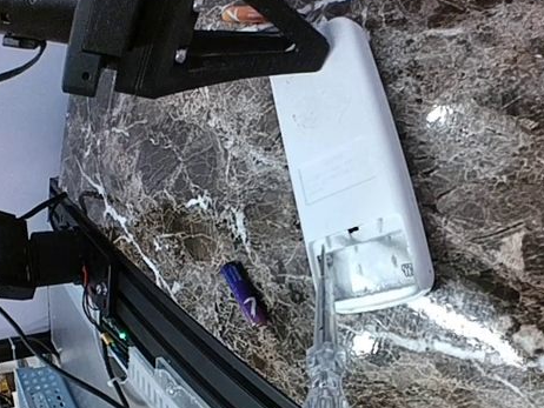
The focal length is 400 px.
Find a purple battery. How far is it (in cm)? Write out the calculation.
Pixel: (234, 273)
Edges: (229, 262), (261, 324)
Span in the image = √((261 − 229)² + (324 − 262)²) = 70 px
Real span ≈ 4.3 cm
Depth = focal length × real span ÷ span in the image = 400 × 4.3 ÷ 70 = 24.6 cm
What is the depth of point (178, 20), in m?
0.12
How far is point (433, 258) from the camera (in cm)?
16.3
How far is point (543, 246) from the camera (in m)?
0.13
